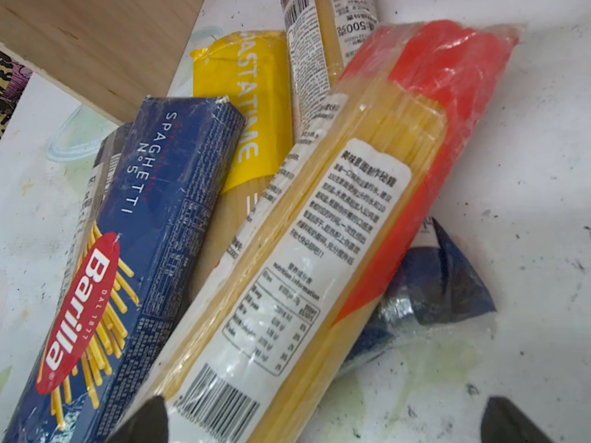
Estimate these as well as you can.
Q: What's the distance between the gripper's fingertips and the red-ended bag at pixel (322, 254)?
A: 0.065 m
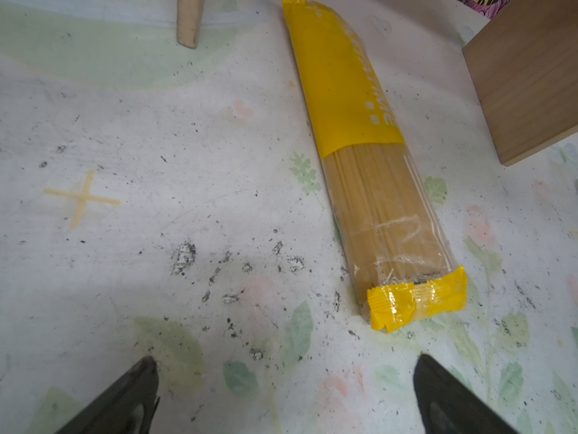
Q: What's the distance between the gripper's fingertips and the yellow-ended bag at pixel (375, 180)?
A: 0.141 m
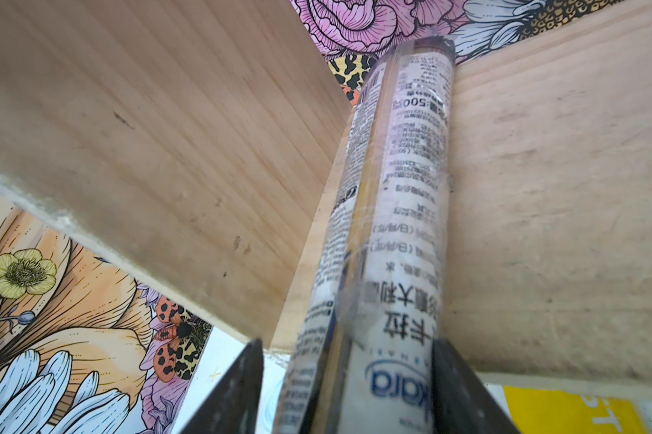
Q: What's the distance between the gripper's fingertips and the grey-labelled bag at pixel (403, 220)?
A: 0.052 m
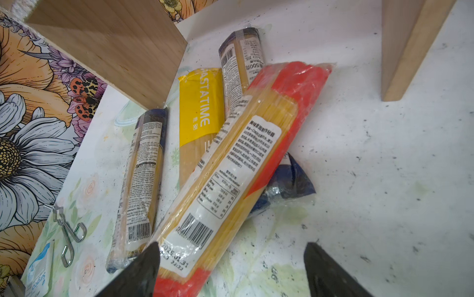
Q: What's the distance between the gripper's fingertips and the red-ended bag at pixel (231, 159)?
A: 0.076 m
